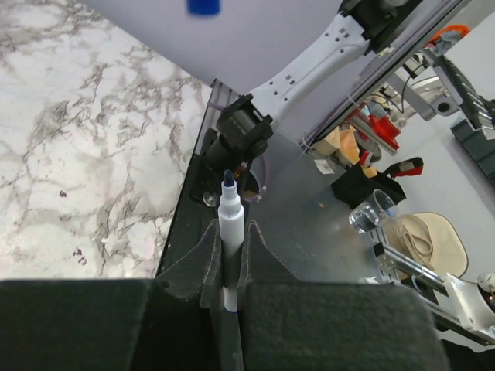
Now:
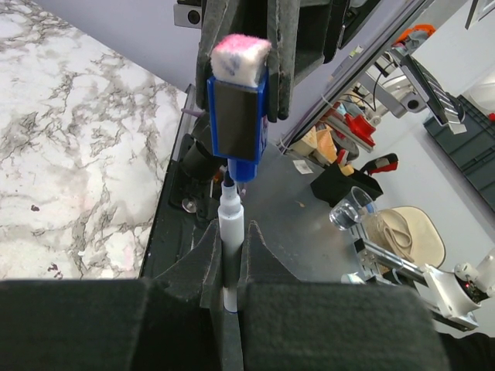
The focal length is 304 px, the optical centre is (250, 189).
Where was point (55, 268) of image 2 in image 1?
[79, 253]
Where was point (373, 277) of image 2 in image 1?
[392, 283]
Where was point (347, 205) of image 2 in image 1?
[368, 208]
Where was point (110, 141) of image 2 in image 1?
[136, 132]
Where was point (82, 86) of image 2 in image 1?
[111, 77]
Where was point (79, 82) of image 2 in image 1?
[108, 73]
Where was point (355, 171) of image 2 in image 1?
[378, 173]
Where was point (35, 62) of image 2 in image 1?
[69, 53]
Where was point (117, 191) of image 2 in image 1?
[141, 181]
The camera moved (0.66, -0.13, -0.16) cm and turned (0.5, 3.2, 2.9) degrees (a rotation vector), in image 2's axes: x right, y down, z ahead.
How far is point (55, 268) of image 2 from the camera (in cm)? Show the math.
In image 1: (79, 253)
Lens distortion: small
With the camera's turn undone = (79, 253) rotated by (-0.5, -3.2, -2.9) degrees = (59, 267)
Parallax in x = 59 - 55 = 4 px, too small to triangulate
Depth ≈ 33.0 cm
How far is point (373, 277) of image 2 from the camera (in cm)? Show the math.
In image 1: (392, 283)
Lens distortion: small
With the camera's turn undone = (392, 283) rotated by (-0.5, -3.2, -2.9) degrees = (377, 277)
Parallax in x = 377 - 373 = 4 px, too small to triangulate
Depth ≈ 72.0 cm
